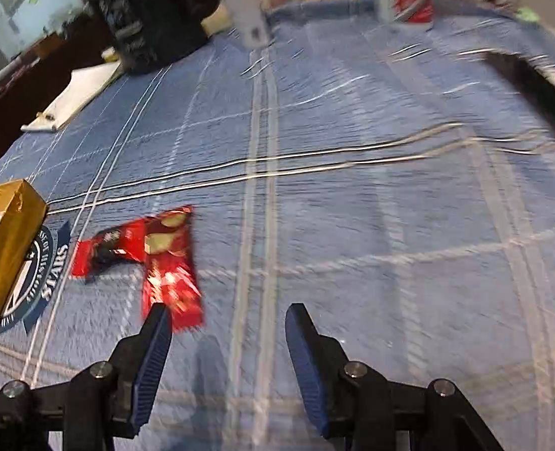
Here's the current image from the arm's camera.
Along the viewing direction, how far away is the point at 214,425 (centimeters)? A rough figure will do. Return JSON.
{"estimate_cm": 12}
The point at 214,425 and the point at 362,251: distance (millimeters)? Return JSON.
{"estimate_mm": 111}
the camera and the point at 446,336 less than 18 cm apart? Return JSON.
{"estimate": true}
